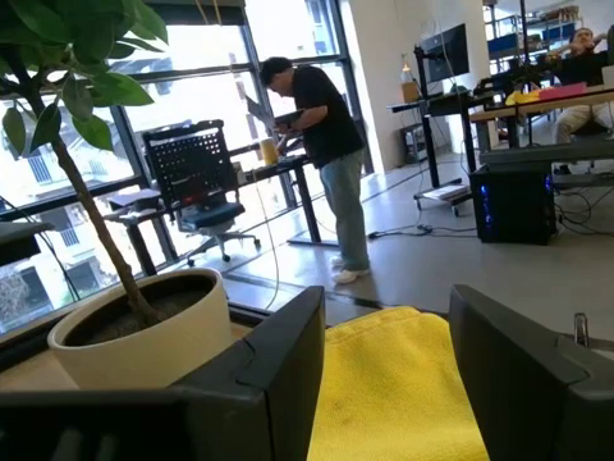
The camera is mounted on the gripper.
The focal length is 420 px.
Say the depth of pixel (407, 119). In meters, please. No need to be exact.
Answer:
5.9 m.
Which lies at a shorter distance from the camera: pixel (73, 30) or pixel (307, 438)?
Answer:
Pixel (307, 438).
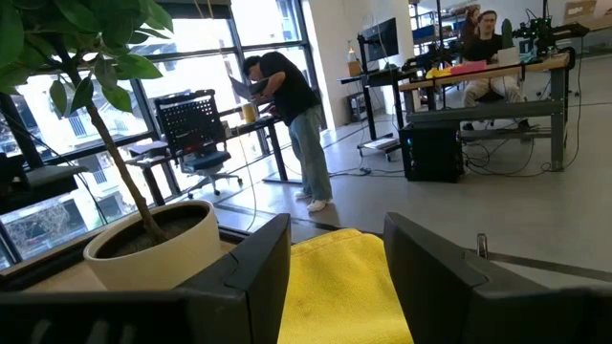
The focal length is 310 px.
Say the depth of pixel (465, 209). In meters, please. No need to be exact.
Answer:
2.2 m.
Which lies at a shorter distance from the camera: pixel (199, 132) or pixel (197, 193)?
Answer:
Pixel (199, 132).
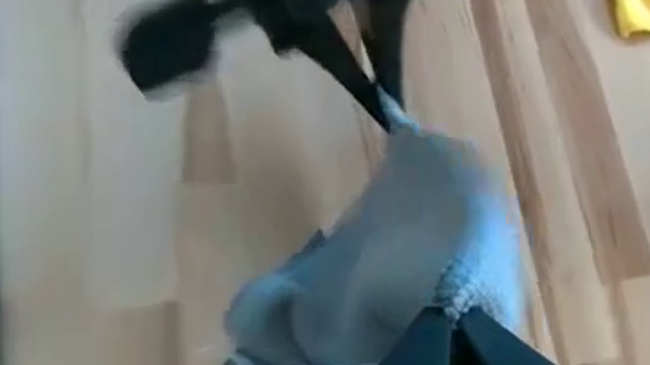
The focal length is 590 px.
Say the depth of pixel (331, 105). In meters, please. No need to be exact.
Answer:
0.4 m.
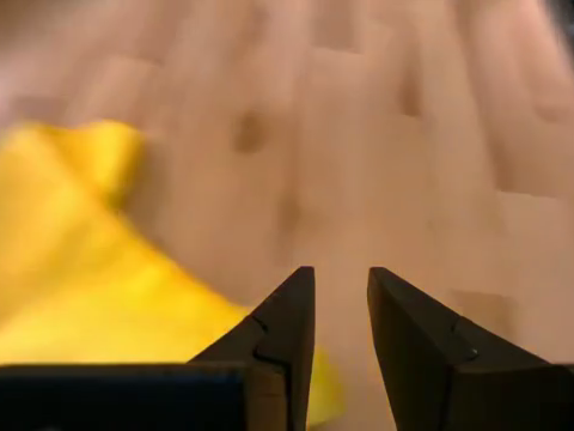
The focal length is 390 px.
Say the depth of pixel (330, 199). In meters, please. No need to be exact.
Answer:
0.2 m.
